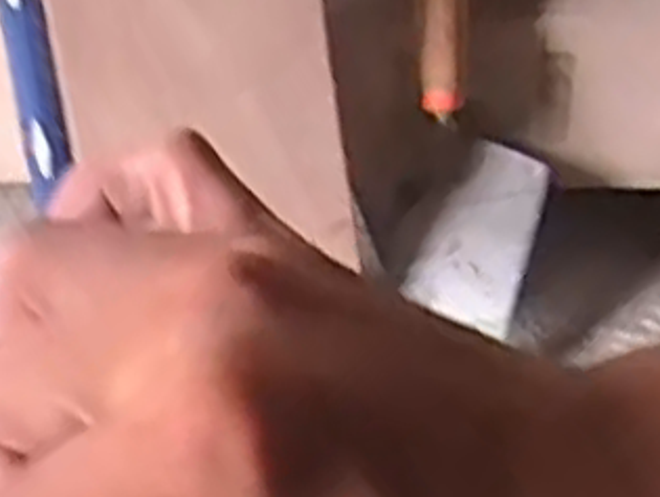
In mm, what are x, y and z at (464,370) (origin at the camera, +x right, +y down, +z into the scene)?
(20, 19, 192)

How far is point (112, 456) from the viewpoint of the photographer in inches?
6.84

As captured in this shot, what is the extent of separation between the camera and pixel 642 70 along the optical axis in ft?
2.62

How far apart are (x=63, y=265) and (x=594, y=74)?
0.64m

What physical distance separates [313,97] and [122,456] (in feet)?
1.84

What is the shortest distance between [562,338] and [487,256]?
0.10m

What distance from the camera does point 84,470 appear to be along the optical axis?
0.18m

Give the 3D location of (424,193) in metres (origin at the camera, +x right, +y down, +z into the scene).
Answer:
(0.063, -0.036, 0.848)

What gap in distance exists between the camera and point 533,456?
0.19 m

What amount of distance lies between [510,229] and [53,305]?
61.0 cm

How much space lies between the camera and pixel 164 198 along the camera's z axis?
23.1 centimetres

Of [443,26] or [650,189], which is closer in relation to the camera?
[443,26]

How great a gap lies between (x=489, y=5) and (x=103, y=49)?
0.801ft

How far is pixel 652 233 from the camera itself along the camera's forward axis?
84.1 centimetres

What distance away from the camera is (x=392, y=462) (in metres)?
0.18

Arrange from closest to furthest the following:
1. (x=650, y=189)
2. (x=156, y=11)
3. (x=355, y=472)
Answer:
1. (x=355, y=472)
2. (x=156, y=11)
3. (x=650, y=189)

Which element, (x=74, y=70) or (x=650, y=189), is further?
(x=650, y=189)

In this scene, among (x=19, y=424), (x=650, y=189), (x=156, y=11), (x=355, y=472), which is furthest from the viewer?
(x=650, y=189)

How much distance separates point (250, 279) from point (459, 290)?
2.051ft

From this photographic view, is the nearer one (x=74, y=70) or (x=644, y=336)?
(x=74, y=70)

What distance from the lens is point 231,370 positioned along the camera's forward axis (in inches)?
6.73

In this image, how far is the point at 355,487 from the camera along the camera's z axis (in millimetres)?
173

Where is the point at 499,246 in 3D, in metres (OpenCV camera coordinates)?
(0.107, -0.001, 0.803)
